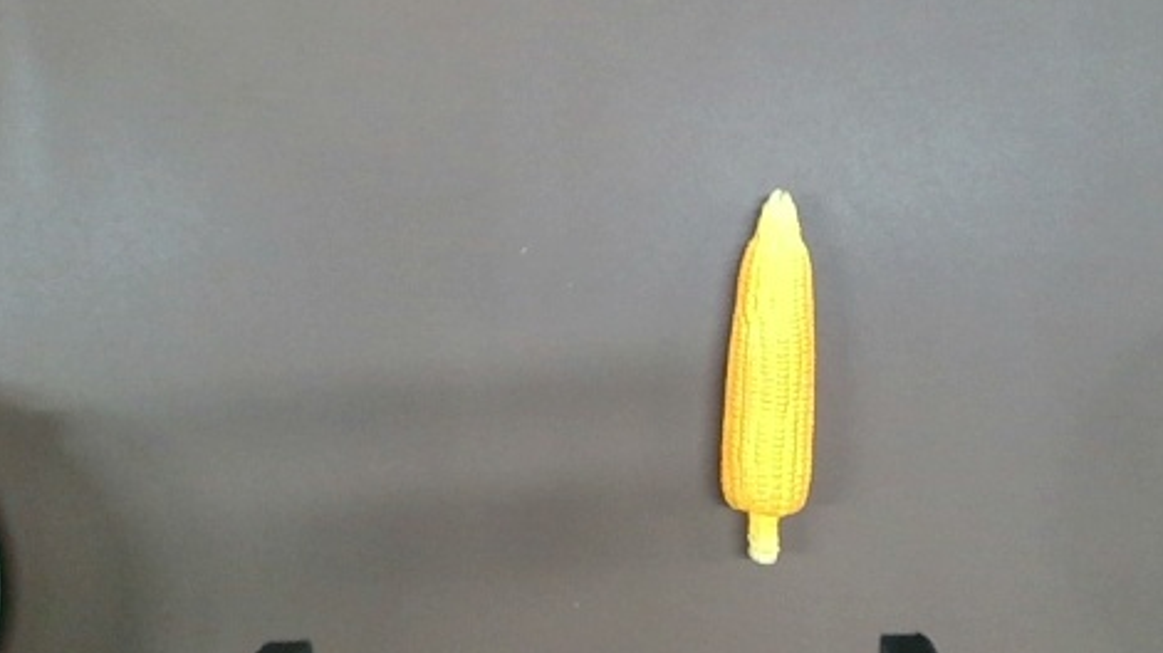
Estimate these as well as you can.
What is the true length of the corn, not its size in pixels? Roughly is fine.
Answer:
Approximately 21 cm.
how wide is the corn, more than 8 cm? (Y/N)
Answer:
N
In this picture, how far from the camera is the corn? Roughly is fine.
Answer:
The corn sits about 52 cm away.
